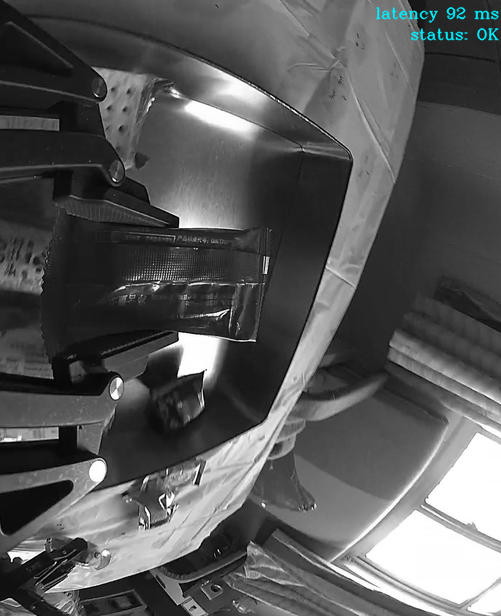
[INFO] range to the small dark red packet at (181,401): 21.9 cm.
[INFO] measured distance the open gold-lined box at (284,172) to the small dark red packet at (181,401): 20.4 cm.
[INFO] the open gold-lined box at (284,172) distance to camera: 21.5 cm.
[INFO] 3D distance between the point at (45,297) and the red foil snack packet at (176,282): 5.4 cm.
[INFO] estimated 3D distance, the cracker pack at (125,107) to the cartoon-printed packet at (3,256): 8.8 cm.
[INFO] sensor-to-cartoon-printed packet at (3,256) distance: 9.2 cm.
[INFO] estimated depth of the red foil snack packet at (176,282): 10.4 cm.
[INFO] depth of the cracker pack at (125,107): 9.6 cm.
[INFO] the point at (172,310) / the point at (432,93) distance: 173.4 cm.
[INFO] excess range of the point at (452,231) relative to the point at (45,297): 91.3 cm.
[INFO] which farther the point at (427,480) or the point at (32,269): The point at (427,480).
